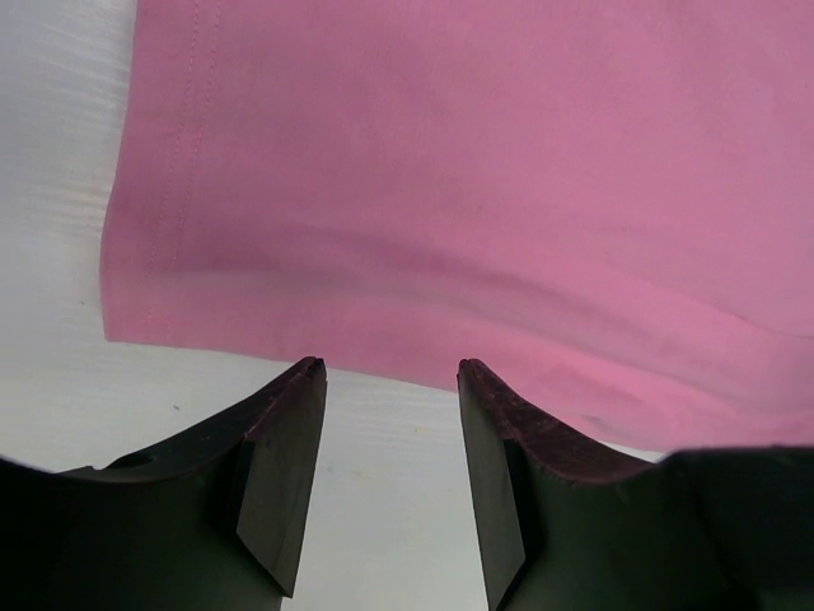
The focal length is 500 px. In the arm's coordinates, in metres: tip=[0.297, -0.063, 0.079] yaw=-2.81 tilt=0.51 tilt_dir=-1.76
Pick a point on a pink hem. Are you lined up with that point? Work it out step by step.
Pink hem: pixel (380, 294)
Going straight down, the gripper lands at: (352, 281)
Error right in the picture ≈ 0.012 m
Error up in the picture ≈ -0.007 m
Picture right, in the arm's axes = (cos(yaw), sin(yaw)) = (cos(-2.81), sin(-2.81)) = (-0.946, -0.326)
Picture up, in the arm's axes = (-sin(yaw), cos(yaw)) = (0.326, -0.946)
Move = error right × picture right + error up × picture up = 0.012 × (-0.946, -0.326) + (-0.007) × (0.326, -0.946) = (-0.014, 0.003) m
Target = tip + move = (0.297, -0.063) + (-0.014, 0.003) = (0.283, -0.060) m
Distance to move = √((-0.014)² + 0.003²) = 0.014 m
Lined up (within 0.02 m)? 0.014 < 0.02, so yes
